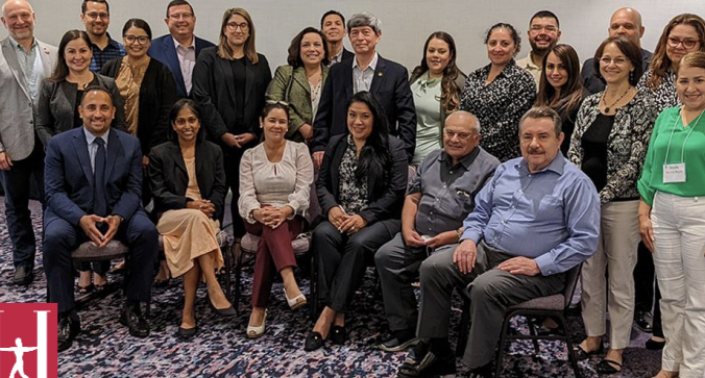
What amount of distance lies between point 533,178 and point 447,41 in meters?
1.26

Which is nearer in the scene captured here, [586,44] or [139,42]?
[139,42]

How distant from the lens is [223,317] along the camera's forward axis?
11.6 ft

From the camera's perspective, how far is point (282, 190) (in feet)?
11.8

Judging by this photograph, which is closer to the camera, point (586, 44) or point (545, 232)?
point (545, 232)

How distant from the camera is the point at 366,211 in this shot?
3.40 meters

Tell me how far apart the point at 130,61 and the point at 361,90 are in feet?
4.66

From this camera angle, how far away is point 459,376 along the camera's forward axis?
2842 mm

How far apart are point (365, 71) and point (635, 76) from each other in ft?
5.04

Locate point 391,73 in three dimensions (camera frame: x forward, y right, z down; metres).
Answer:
(3.79, 0.23, -0.69)

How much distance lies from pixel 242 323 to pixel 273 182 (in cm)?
79

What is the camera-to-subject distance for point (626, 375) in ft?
9.36

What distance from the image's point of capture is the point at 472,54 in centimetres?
532

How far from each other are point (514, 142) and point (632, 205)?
2.75 ft

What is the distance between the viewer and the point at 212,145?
375 centimetres

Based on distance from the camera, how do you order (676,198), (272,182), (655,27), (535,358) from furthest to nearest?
1. (655,27)
2. (272,182)
3. (535,358)
4. (676,198)

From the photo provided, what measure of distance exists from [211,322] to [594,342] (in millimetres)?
1985

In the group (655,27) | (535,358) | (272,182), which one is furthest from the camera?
(655,27)

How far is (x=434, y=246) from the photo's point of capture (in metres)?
3.09

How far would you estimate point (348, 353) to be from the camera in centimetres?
310

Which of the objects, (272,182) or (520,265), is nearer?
(520,265)

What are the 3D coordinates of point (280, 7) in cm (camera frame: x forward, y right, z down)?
(558, -63, -158)

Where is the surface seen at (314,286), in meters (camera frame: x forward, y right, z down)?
(3.42, -0.20, 0.52)
